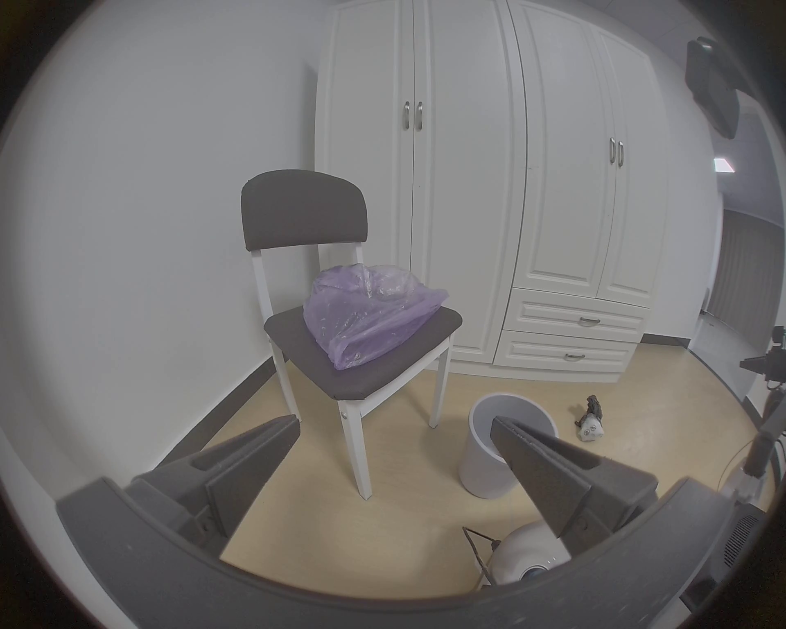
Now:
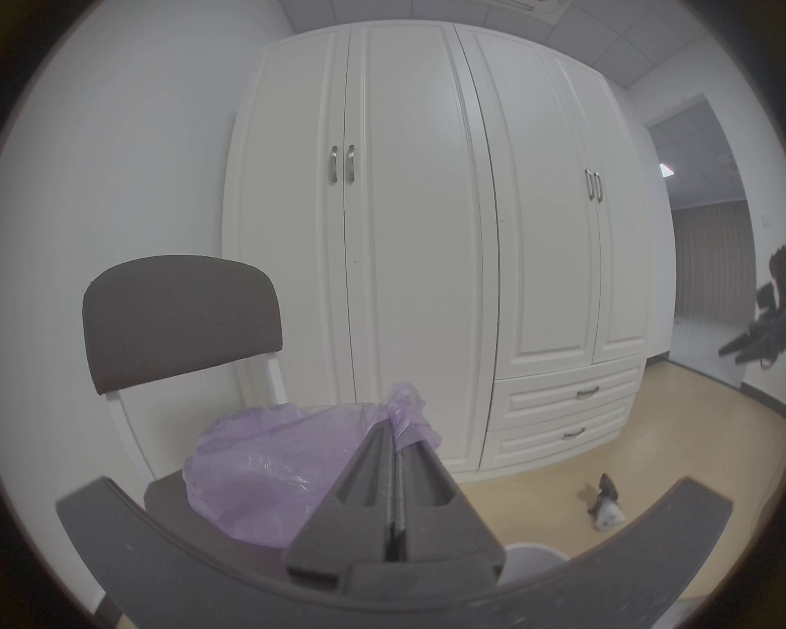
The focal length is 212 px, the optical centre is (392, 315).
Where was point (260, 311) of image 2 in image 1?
[356, 212]
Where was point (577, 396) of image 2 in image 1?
[580, 321]
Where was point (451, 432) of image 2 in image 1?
[475, 324]
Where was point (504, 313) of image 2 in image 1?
[524, 236]
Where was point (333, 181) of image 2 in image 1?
[405, 127]
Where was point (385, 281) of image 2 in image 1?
[440, 201]
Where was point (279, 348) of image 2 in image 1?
[364, 240]
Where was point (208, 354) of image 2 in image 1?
[325, 234]
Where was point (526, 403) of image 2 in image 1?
[535, 313]
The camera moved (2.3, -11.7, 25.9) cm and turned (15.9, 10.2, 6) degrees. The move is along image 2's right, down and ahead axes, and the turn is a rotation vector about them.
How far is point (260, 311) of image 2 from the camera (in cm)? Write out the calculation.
Same point in image 1: (356, 212)
Lens distortion: too large to triangulate
Estimated depth ≈ 40.2 cm
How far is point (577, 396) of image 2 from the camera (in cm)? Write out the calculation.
Same point in image 1: (580, 321)
Lens distortion: too large to triangulate
Estimated depth ≈ 56.3 cm
